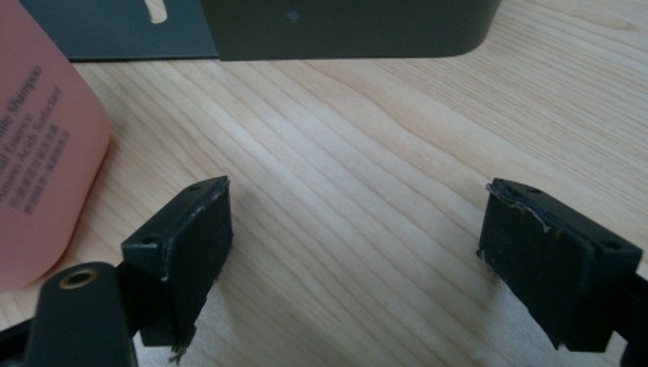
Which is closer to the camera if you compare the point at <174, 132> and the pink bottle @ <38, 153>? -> Pretty sure it's the pink bottle @ <38, 153>.
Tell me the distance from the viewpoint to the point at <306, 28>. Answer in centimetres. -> Approximately 12.6 cm.
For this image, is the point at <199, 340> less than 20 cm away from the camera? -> yes
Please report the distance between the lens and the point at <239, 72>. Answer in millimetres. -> Estimated at 136 mm.
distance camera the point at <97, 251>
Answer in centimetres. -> That's 10.1 cm.
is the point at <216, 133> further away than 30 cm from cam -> no
